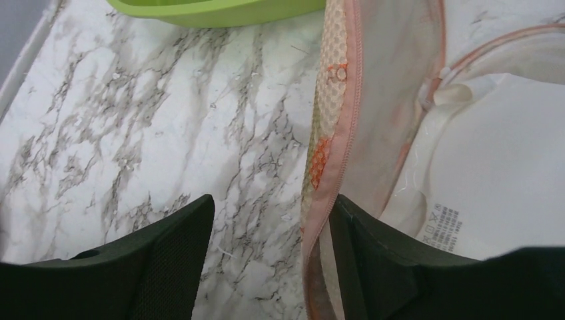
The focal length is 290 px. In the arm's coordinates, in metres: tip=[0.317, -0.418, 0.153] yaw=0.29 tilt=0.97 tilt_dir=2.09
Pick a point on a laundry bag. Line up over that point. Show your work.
Laundry bag: at (406, 119)
Going straight down, the gripper lands at: (321, 189)
Offset right in the picture ≈ 0.078 m
Offset up in the picture ≈ 0.062 m
Picture right, in the arm's axes = (cos(yaw), sin(yaw)) = (cos(0.29), sin(0.29)) = (0.958, 0.286)
Picture up, in the arm's axes = (-sin(yaw), cos(yaw)) = (-0.286, 0.958)
Move = offset right × picture right + offset up × picture up = 0.078 × (0.958, 0.286) + 0.062 × (-0.286, 0.958) = (0.057, 0.082) m
Target = tip + move = (0.317, -0.418) + (0.057, 0.082) = (0.374, -0.336) m
Length of the move = √(0.057² + 0.082²) = 0.100 m
Already lined up (within 0.02 m)? 0.100 ≥ 0.02, so no
